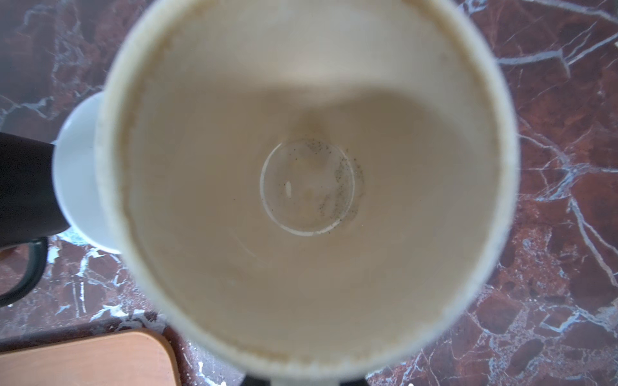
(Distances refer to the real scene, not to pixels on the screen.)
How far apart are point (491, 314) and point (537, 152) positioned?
0.459 feet

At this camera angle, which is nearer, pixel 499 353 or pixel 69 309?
pixel 499 353

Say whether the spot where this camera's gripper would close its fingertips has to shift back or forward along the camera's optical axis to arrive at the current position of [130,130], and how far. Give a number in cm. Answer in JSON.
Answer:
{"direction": "back", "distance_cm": 4.6}

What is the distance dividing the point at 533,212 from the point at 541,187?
0.021 meters

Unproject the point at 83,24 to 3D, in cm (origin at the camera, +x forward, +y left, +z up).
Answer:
(22.3, 22.2, 16.3)

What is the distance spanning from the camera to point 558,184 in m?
0.189

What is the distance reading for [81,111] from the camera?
125 millimetres

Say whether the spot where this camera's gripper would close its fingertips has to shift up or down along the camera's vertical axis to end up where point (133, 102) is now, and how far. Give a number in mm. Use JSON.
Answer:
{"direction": "up", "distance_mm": 69}

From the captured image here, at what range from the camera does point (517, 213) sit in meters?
0.193

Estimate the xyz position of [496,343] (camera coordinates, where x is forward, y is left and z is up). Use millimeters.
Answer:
(199, -179, -127)

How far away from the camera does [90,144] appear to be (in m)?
0.137

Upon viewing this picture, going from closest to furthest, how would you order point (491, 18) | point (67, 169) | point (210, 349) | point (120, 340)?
point (210, 349), point (67, 169), point (491, 18), point (120, 340)

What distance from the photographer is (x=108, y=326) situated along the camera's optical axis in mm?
234

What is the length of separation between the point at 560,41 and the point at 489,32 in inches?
2.22

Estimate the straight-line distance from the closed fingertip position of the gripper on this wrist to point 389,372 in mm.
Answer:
180

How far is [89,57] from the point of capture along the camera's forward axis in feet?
0.735

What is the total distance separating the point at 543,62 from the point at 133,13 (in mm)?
382

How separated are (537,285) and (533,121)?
0.136 m

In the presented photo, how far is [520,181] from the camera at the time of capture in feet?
0.629

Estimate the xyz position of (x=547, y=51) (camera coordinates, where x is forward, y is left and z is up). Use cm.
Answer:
(18.6, -21.1, 11.4)

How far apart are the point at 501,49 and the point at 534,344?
246mm

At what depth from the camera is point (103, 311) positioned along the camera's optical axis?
23.4 cm

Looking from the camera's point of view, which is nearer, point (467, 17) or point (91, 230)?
point (91, 230)

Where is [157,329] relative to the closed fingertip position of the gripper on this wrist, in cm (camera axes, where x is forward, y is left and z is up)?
(13.4, 14.9, -8.2)

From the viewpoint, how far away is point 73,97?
22.8 centimetres

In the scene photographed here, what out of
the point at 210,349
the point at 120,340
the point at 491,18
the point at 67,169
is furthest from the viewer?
the point at 120,340
